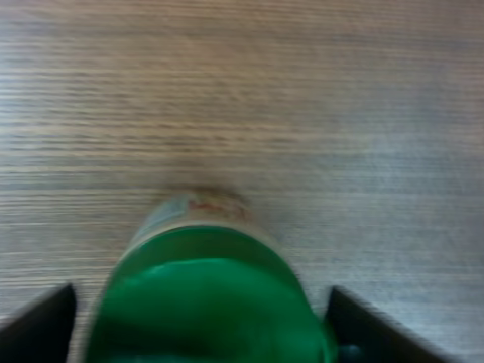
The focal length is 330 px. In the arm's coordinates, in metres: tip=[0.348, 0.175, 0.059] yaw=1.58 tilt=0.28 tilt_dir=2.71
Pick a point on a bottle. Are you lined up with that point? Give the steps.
Bottle: at (205, 303)
Where the gripper would land: (199, 301)
Offset right in the picture ≈ 0.000 m
Offset up in the picture ≈ 0.008 m
Picture right, in the arm's axes = (cos(yaw), sin(yaw)) = (cos(1.58), sin(1.58)) = (-0.009, 1.000)
Picture up, in the arm's axes = (-sin(yaw), cos(yaw)) = (-1.000, -0.009)
Move = offset right × picture right + offset up × picture up = 0.000 × (-0.009, 1.000) + 0.008 × (-1.000, -0.009) = (-0.008, 0.000) m
New position = tip + move = (0.348, 0.175) + (-0.008, 0.000) = (0.340, 0.175) m
Length of the move = √((-0.008)² + 0.000²) = 0.008 m
Lined up (within 0.02 m)? 0.008 < 0.02, so yes
